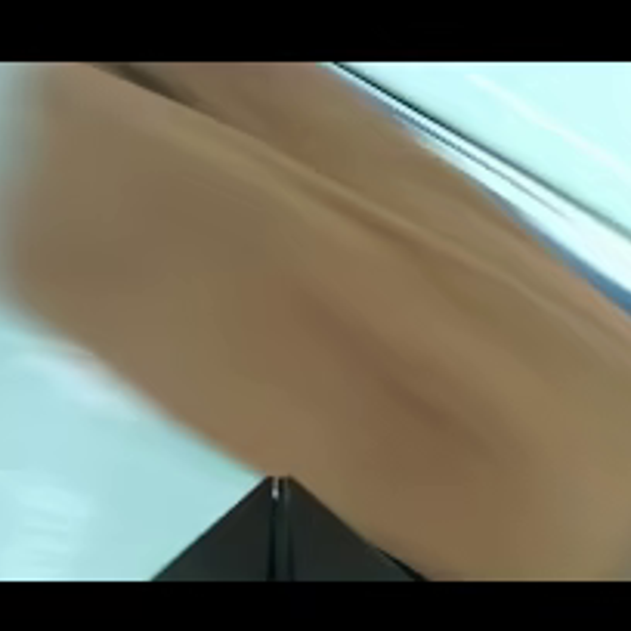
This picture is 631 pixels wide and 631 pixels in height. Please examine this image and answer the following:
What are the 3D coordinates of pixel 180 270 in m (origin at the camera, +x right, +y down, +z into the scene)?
(-0.081, -0.027, 0.425)

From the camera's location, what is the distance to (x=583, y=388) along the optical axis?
411 millimetres

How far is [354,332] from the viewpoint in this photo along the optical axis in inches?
16.40

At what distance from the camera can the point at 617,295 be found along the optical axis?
0.42 meters

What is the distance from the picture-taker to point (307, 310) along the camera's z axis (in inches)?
16.51

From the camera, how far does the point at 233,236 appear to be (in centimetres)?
41.7

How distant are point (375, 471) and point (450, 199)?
6.47 inches

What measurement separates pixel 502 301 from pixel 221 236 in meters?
0.17

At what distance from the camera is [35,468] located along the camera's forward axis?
0.46 meters

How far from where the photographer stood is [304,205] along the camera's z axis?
41.4cm

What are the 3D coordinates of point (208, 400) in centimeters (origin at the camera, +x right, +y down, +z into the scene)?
(-6.6, 5.2, 43.1)

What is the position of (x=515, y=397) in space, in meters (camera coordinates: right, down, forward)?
(0.114, 0.047, 0.412)

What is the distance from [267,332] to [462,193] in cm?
13.8

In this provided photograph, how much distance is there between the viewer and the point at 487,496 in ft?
1.37

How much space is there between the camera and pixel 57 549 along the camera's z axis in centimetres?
46.3

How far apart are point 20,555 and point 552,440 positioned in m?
0.35

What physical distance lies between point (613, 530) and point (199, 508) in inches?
9.77

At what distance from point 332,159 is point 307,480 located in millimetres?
193
